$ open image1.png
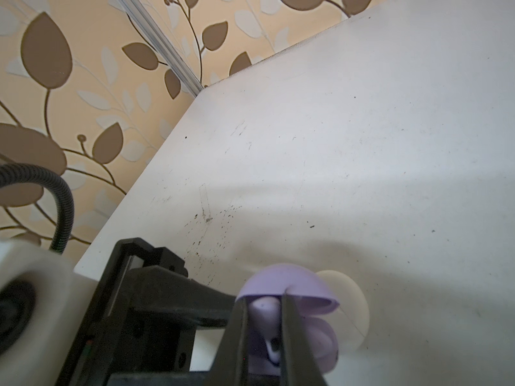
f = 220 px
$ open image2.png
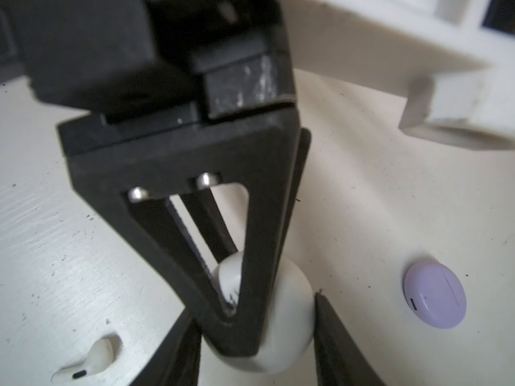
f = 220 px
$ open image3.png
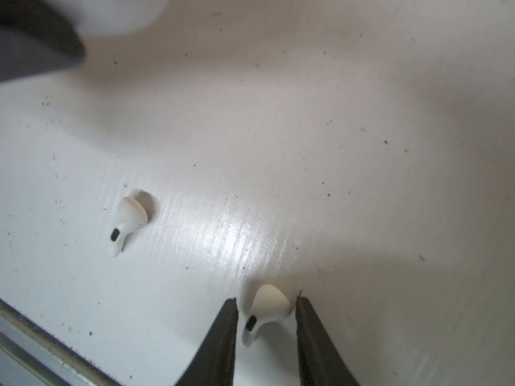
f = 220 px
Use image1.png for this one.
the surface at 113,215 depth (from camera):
0.511 metres
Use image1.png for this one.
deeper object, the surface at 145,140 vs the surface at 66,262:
the surface at 145,140
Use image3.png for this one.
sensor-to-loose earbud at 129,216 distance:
0.105 metres
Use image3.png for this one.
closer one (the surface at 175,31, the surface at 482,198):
the surface at 482,198
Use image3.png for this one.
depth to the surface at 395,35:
0.084 metres
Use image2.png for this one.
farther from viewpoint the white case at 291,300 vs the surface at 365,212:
the surface at 365,212
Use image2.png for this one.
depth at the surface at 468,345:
0.197 metres
